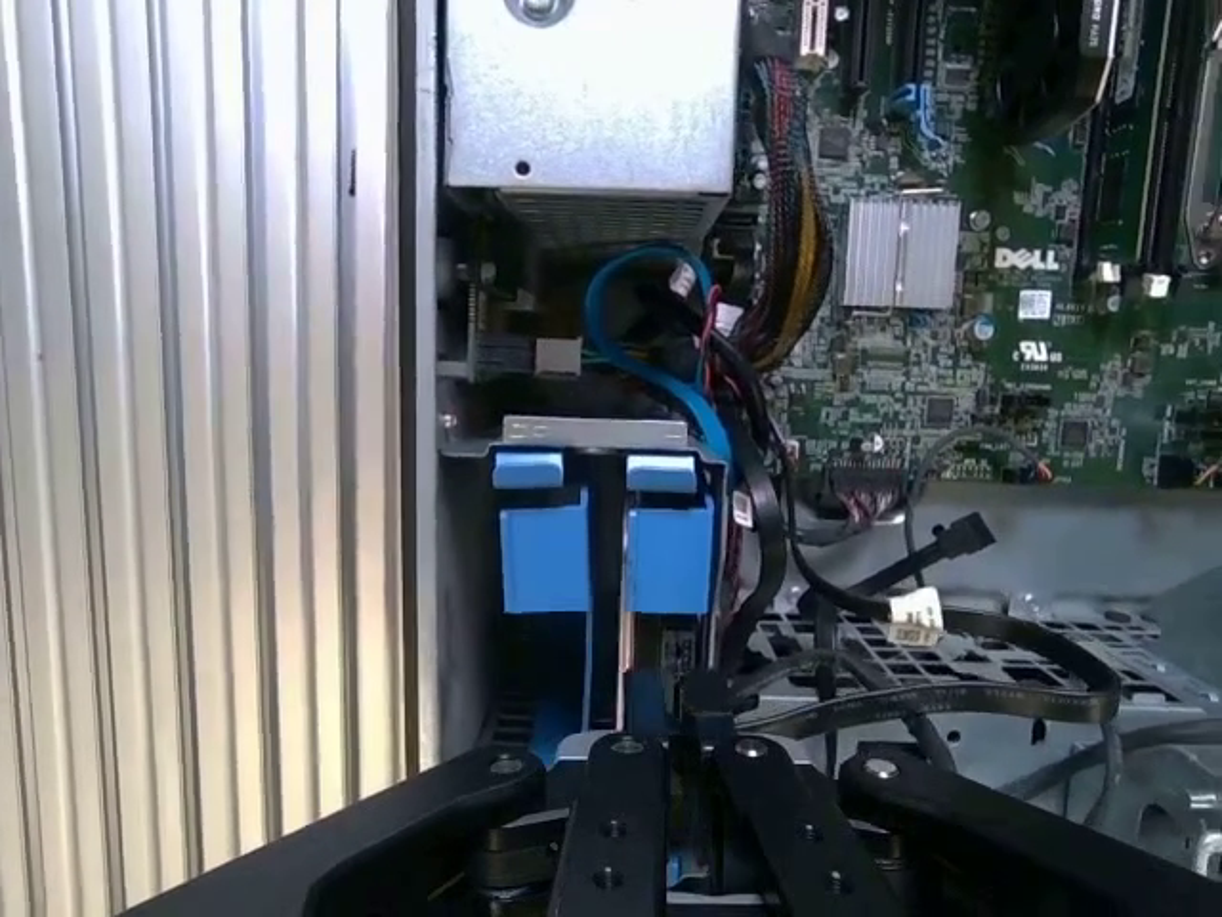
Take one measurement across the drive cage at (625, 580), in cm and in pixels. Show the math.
Actual size ~ 5.5 cm
Opposite edges: (498, 591), (723, 573)
Size in the image = sqrt((723 - 498)**2 + (591 - 573)**2) = 226 px
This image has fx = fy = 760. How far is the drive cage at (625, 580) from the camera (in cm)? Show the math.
Depth = focal length * actual size / size in the image = 760 * 5.5 / 226 = 18.5 cm
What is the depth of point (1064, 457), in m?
0.316
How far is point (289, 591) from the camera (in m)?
0.344
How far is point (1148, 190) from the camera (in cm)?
27.9
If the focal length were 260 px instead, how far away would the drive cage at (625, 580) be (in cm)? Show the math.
Depth = focal length * actual size / size in the image = 260 * 5.5 / 226 = 6.3 cm
